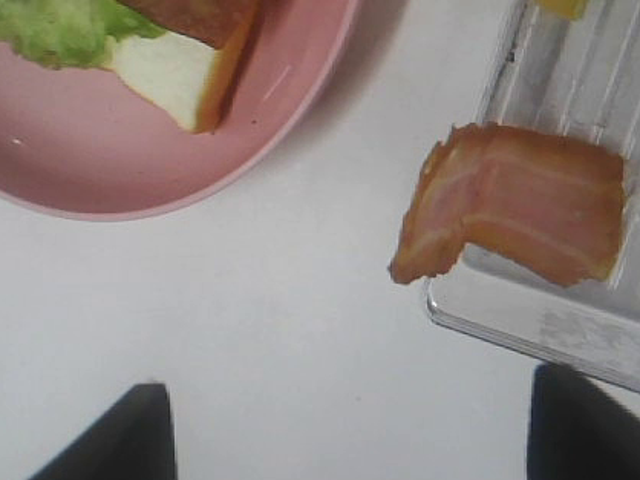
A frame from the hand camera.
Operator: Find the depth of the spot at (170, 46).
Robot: 10.6 inches
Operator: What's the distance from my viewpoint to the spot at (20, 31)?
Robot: 11.1 inches
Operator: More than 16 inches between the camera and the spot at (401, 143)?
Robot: no
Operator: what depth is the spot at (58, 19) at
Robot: 10.9 inches
